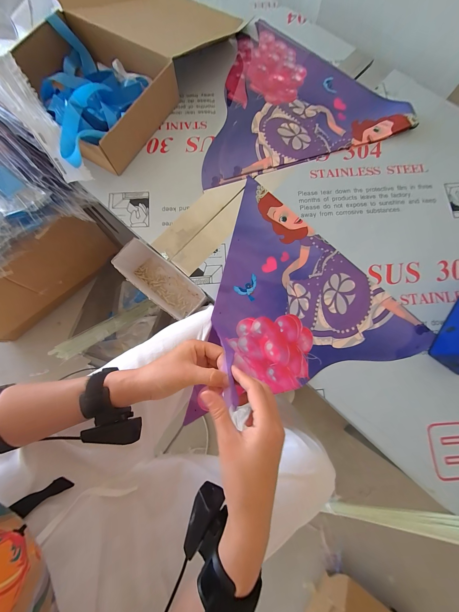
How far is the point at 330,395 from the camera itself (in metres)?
0.412

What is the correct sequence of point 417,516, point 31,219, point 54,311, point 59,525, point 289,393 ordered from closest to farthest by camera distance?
1. point 59,525
2. point 417,516
3. point 31,219
4. point 289,393
5. point 54,311

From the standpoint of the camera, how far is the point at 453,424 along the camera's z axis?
1.320ft

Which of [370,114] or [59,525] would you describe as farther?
[370,114]

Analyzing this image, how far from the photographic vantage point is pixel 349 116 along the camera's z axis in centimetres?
53.3

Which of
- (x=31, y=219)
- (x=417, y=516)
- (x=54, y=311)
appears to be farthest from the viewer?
(x=54, y=311)

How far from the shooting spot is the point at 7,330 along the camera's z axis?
76.4 cm

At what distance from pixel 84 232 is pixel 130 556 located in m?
0.796

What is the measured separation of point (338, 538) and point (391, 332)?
0.834 m

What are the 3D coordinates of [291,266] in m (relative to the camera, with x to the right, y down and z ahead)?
(0.132, -0.083, 0.461)

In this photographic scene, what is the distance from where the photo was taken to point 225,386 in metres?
0.269

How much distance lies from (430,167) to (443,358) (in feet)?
1.464

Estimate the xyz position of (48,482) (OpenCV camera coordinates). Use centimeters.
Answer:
(-24.4, 23.8, 29.4)

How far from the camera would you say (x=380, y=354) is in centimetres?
42.4

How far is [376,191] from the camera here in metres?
0.497

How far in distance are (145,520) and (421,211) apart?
2.572 ft

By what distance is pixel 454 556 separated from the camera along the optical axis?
1.042 meters

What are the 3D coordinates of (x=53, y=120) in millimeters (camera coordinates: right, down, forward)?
(-360, -379, 444)

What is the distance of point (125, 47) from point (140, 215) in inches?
15.68

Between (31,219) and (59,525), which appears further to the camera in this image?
(31,219)

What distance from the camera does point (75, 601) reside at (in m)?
0.245

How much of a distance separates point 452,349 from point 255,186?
1.627 feet

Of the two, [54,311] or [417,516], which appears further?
[54,311]
